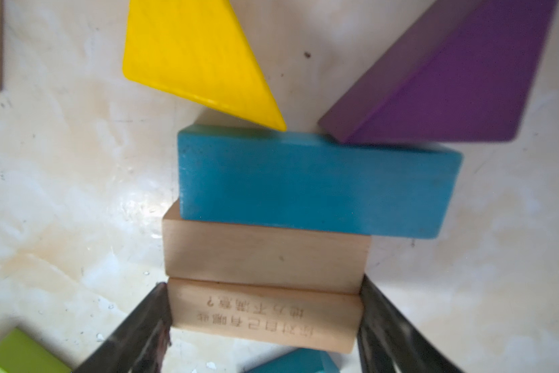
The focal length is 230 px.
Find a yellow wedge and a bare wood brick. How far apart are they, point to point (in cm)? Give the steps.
Yellow wedge: pixel (189, 43), depth ≈ 5.2 cm
Bare wood brick: pixel (264, 322), depth ≈ 8.7 cm
Difference across the image ≈ 8.4 cm
Depth difference = 8.7 - 5.2 = 3.5 cm
Distance = √(difference across the image² + depth difference²) = √(8.4² + 3.5²) = 9.1 cm
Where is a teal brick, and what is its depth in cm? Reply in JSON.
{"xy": [318, 182], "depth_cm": 7.3}
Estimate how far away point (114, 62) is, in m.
0.080
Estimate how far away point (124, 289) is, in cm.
10.9
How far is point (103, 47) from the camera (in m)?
0.079
